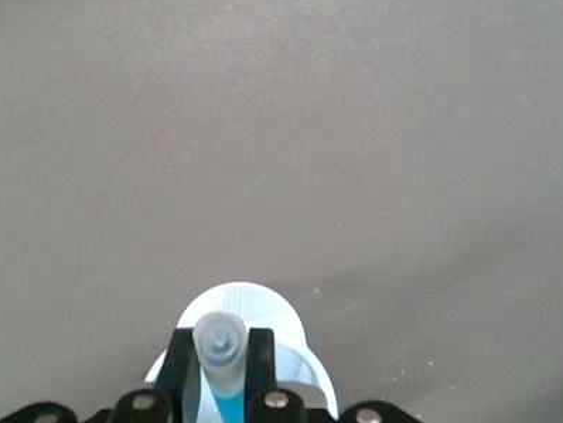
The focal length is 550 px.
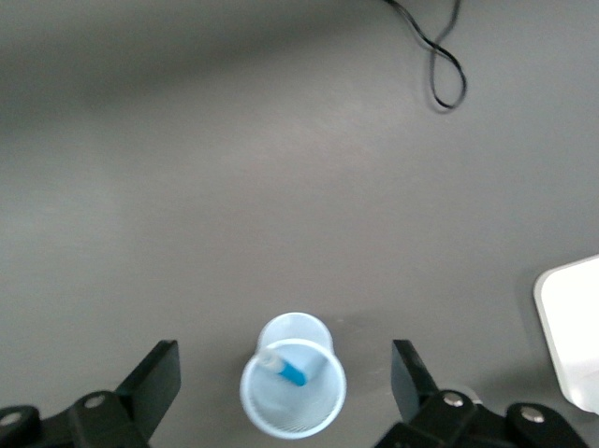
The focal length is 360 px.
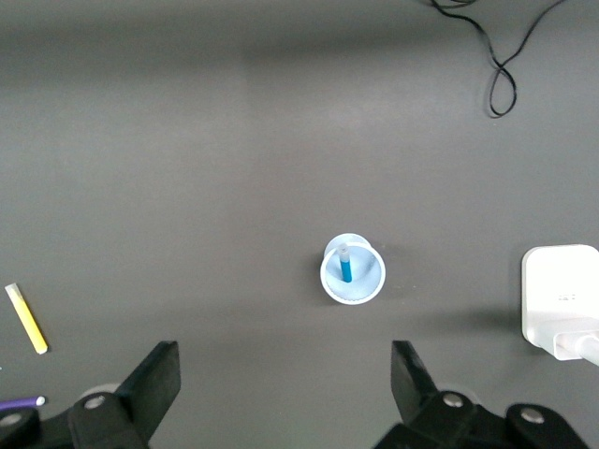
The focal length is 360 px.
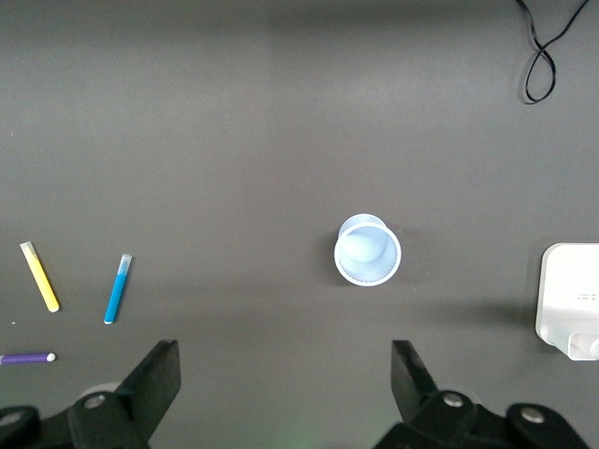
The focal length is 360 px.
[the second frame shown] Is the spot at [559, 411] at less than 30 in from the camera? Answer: yes
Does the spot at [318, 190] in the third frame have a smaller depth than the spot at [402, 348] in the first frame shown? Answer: no
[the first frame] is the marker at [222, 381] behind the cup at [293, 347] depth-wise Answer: no
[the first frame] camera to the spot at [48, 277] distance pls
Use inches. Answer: 12.8 in
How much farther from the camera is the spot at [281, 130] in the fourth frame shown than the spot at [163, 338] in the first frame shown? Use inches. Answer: 9.2 in
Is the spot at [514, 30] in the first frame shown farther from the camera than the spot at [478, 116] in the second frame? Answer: no
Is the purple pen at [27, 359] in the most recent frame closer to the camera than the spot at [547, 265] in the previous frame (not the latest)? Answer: no
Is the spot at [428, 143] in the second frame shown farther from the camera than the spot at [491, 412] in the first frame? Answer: yes
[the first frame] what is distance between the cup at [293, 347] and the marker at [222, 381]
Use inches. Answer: 3.7 in
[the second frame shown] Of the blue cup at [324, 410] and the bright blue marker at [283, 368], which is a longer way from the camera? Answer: the bright blue marker
